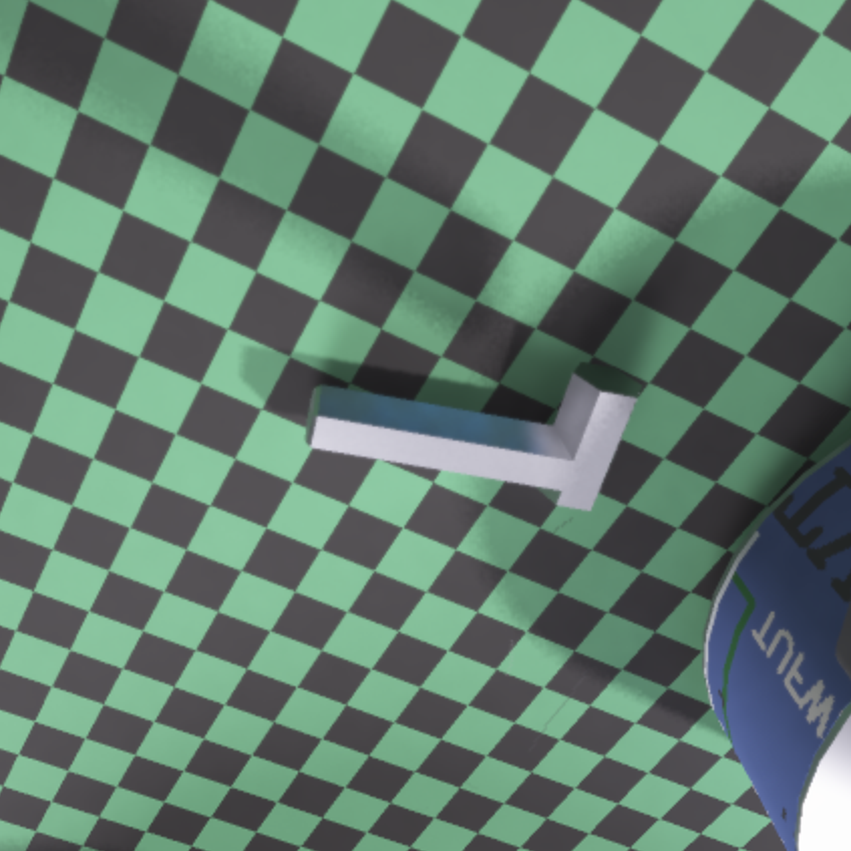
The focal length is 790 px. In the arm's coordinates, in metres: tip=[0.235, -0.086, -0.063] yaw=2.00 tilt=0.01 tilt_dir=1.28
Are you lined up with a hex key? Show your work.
Hex key: at (485, 439)
Going straight down, the gripper lands at: (339, 444)
Offset right in the image ≈ 0.019 m
Offset up in the image ≈ 0.005 m
Image right, in the arm's axes = (cos(yaw), sin(yaw)) = (cos(2.00), sin(2.00)) = (-0.416, 0.909)
Image up, in the arm's axes = (-sin(yaw), cos(yaw)) = (-0.909, -0.416)
Move = offset right × image right + offset up × image up = 0.019 × (-0.416, 0.909) + 0.005 × (-0.909, -0.416) = (-0.012, 0.015) m
New position = tip + move = (0.235, -0.086) + (-0.012, 0.015) = (0.223, -0.071) m
Length of the move = √((-0.012)² + 0.015²) = 0.019 m
Lined up (within 0.02 m)? 0.019 < 0.02, so yes
